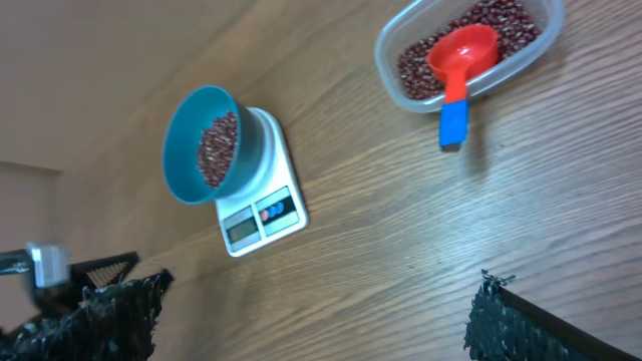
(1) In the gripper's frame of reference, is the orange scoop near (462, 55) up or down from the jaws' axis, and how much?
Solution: up by 48mm
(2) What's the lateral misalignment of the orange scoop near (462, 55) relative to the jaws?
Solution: right by 148mm
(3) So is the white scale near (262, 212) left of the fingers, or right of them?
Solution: left
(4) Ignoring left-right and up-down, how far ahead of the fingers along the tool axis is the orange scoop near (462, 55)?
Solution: 287mm
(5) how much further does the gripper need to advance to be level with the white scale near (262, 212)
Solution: 342mm
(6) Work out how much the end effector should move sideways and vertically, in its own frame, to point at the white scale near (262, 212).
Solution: left by 84mm and down by 171mm
